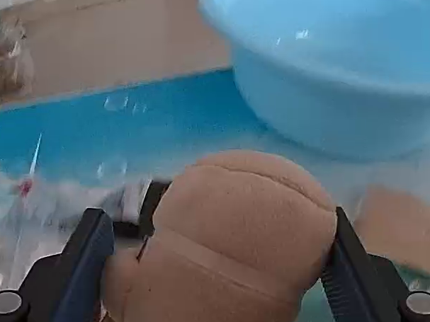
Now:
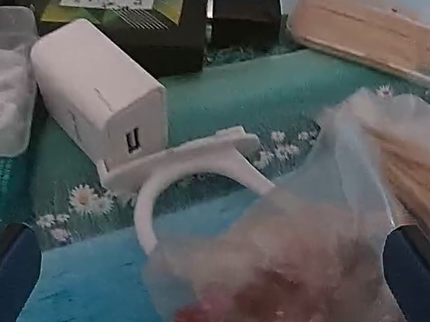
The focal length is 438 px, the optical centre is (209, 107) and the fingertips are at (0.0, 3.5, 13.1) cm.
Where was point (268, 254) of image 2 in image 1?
out of view
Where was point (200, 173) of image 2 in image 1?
out of view
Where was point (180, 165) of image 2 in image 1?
out of view
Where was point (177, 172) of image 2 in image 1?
out of view
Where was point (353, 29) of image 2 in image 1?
[396, 239]
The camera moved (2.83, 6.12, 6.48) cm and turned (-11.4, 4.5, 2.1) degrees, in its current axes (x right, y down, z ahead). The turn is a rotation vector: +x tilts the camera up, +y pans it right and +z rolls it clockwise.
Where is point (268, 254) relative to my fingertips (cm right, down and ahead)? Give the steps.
Same point in image 1: out of view, so can't triangulate
Depth by eye ≈ 11.9 cm
Right of the camera ≈ 1.7 cm
Down from the camera ≈ 4.2 cm
Offset = (right, down, depth) − fingertips = (1.7, 4.2, 11.9) − (0.0, 3.5, 13.1) = (1.7, 0.7, -1.2) cm
If I closed now, would that point be between the fingertips? yes
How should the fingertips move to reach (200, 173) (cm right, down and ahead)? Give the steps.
Same point in image 1: out of view, so can't triangulate
Depth by eye ≈ 14.6 cm
Right of the camera = (x − centre x) × depth ÷ focal length = (200 − 209) × 14.6 ÷ 438 = -0.3 cm
Down from the camera = (y − centre y) × depth ÷ focal length = (173 − 107) × 14.6 ÷ 438 = 2.2 cm
Offset = (right, down, depth) − fingertips = (-0.3, 2.2, 14.6) − (0.0, 3.5, 13.1) = (-0.3, -1.3, 1.5) cm
If I closed now, would that point be between the fingertips? no
